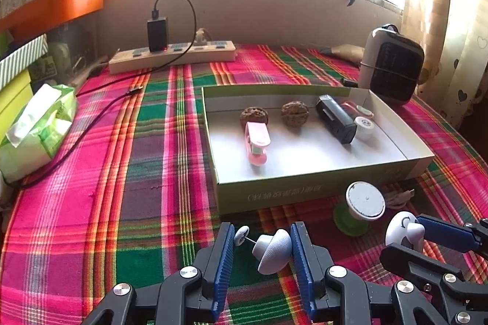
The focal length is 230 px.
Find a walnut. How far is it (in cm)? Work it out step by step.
Pixel: (295, 112)
Edges: (281, 114), (308, 114)
Apparent size = 308 - 281 = 27 px
True size ≈ 3.1 cm
Depth = focal length * true size / apparent size = 230 * 3.1 / 27 = 26.4 cm
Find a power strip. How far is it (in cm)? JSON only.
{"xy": [217, 51], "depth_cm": 38.1}
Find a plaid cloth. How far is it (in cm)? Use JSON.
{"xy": [128, 210], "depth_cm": 15.9}
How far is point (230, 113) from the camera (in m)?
0.262
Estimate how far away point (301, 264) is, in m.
0.088
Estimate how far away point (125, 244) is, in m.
0.140
